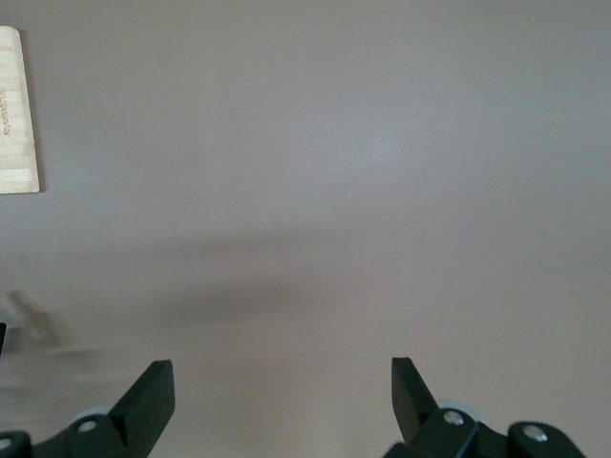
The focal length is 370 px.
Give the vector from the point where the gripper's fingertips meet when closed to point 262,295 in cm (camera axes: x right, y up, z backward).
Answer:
(-6.3, -4.4, -43.0)

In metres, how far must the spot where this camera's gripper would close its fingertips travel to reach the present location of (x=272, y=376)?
0.484

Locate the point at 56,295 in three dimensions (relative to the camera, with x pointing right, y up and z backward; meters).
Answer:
(-0.409, -0.106, -0.596)

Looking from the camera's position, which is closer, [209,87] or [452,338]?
[209,87]

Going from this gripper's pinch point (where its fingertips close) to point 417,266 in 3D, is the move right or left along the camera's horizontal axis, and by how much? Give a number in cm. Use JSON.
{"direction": "right", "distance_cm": 18.5}

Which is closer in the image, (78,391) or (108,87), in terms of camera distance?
(108,87)

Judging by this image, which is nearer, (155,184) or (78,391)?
(155,184)

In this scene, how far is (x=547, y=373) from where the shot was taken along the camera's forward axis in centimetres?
60.5

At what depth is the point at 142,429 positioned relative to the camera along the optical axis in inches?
4.77

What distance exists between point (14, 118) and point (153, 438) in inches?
24.46

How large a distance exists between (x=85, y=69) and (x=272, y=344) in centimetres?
51.7

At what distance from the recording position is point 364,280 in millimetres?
589

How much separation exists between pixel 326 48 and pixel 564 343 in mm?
604

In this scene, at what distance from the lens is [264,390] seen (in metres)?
0.613

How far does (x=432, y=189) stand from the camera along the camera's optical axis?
22.51 inches

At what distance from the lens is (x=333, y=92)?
1.824 feet

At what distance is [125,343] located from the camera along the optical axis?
605mm

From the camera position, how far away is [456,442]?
0.094m

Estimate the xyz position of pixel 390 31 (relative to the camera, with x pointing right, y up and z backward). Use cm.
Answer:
(12.3, 29.5, -54.5)

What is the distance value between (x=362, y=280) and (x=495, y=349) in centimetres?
25.1

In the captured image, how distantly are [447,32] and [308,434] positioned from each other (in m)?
0.677

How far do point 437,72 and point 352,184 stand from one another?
0.686 ft

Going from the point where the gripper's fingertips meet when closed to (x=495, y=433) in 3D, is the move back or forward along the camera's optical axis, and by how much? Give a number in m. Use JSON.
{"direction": "back", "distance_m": 0.058}

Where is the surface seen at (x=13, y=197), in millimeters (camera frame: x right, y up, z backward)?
(-463, 53, -576)

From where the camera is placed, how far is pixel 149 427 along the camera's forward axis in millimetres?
126
